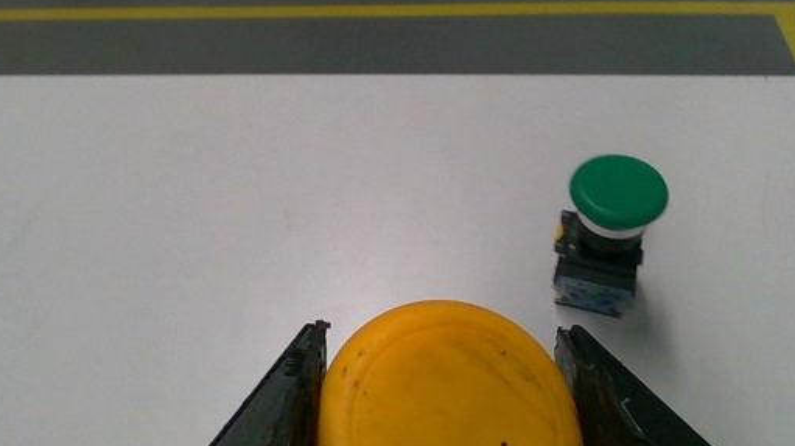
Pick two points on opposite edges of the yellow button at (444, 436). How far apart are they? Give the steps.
Physical size ≈ 3.5 cm
Opposite edges: (318, 436), (581, 436)
Size in the image = 581 − 318 = 263 px
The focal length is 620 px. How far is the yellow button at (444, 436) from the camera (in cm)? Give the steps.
Distance = focal length × physical size ÷ size in the image = 620 × 3.5 ÷ 263 = 8.3 cm
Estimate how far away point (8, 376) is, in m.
0.302
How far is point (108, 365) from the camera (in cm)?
30.0
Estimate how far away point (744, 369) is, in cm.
26.7
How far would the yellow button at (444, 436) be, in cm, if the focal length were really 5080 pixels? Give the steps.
Distance = focal length × physical size ÷ size in the image = 5080 × 3.5 ÷ 263 = 67.6 cm
